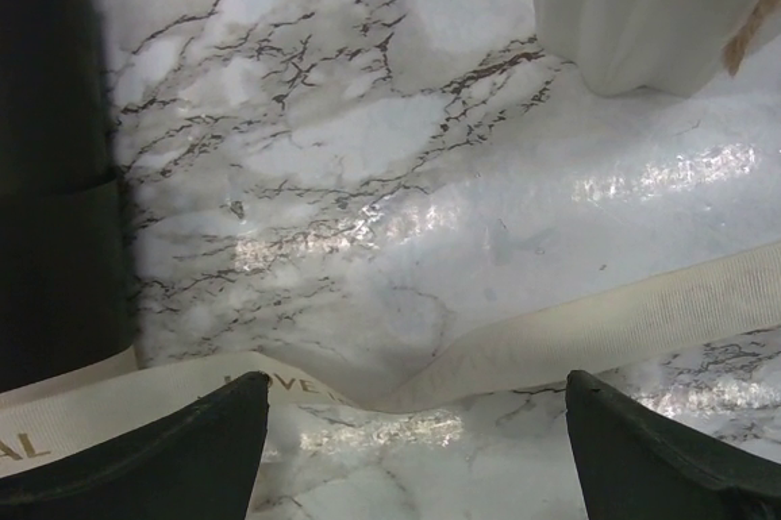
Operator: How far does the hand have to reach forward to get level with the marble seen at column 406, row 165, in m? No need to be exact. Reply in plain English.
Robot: The along-axis distance from the fingertips to the marble seen at column 406, row 165 works out to 0.08 m.
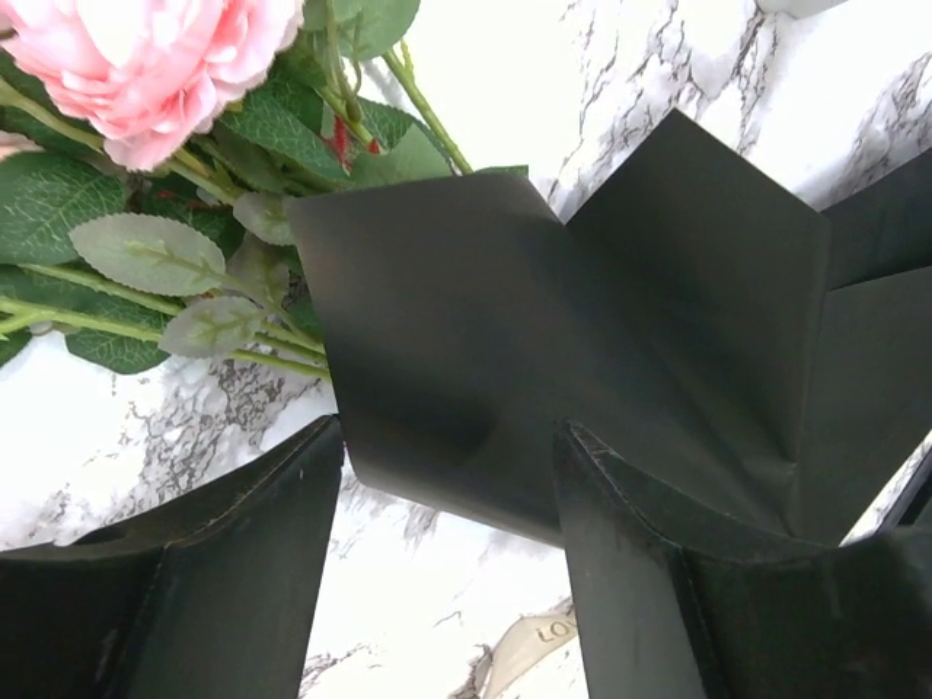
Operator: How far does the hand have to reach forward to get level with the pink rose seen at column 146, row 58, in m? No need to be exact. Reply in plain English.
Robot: The along-axis distance from the fingertips to the pink rose seen at column 146, row 58 works out to 0.05 m.
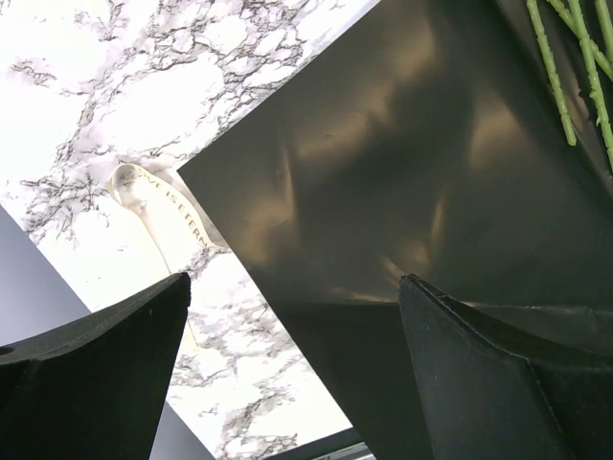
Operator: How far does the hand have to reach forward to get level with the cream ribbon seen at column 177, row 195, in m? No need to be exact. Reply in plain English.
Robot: The along-axis distance from the fingertips to the cream ribbon seen at column 177, row 195 works out to 0.16 m.
